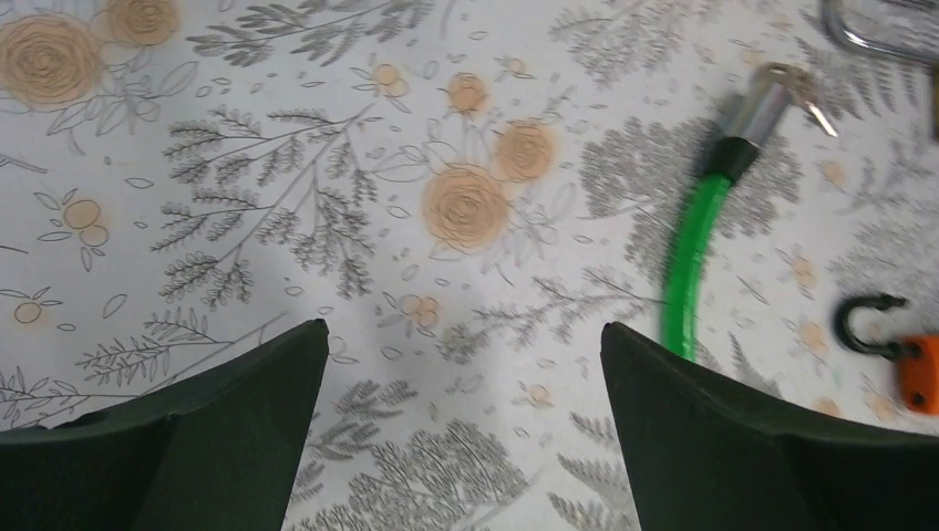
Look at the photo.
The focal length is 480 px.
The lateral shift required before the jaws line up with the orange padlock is 24.1cm right.
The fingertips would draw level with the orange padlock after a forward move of 4.9cm.
